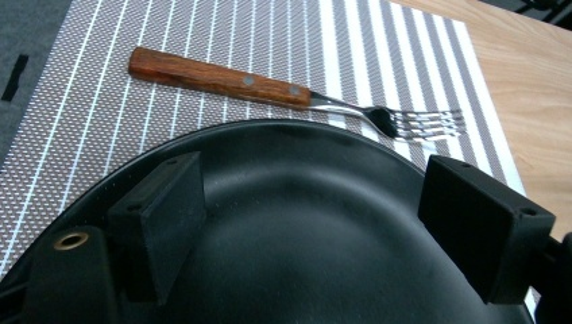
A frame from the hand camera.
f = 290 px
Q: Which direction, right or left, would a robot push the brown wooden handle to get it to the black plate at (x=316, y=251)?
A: right
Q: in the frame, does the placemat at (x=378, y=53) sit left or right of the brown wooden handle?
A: right
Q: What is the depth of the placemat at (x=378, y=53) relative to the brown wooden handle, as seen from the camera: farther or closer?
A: farther
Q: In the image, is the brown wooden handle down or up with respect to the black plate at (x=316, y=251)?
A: up
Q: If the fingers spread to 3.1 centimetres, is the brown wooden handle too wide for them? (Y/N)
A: N
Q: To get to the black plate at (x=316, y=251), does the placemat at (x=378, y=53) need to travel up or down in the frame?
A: down
